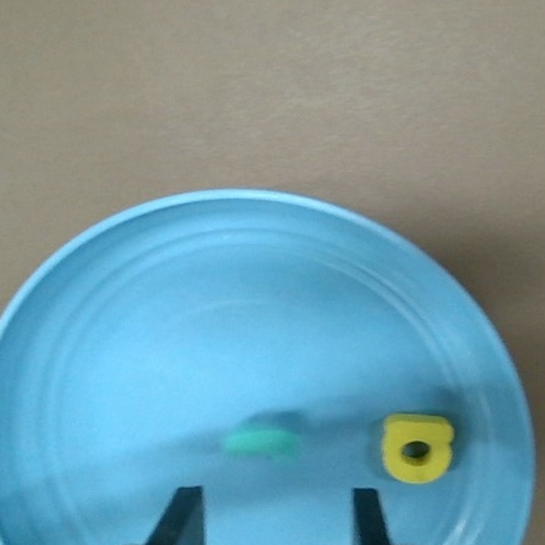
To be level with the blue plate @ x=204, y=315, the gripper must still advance 4.9cm.
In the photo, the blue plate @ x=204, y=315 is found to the left of the gripper.
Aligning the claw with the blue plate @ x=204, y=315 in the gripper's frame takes 2.9cm left and 5.4cm up.
